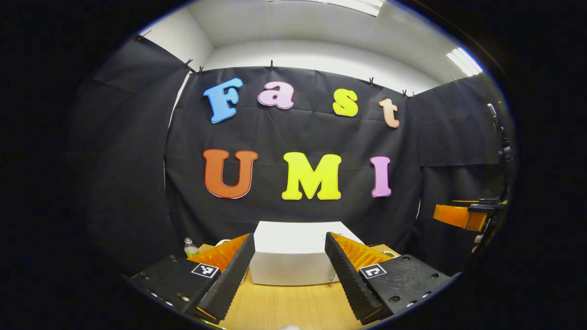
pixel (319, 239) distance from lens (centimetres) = 44.7
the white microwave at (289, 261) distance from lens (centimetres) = 35.5
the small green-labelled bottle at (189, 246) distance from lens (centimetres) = 36.1
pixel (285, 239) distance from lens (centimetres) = 44.2
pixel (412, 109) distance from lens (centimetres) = 84.5
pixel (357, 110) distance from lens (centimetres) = 84.5
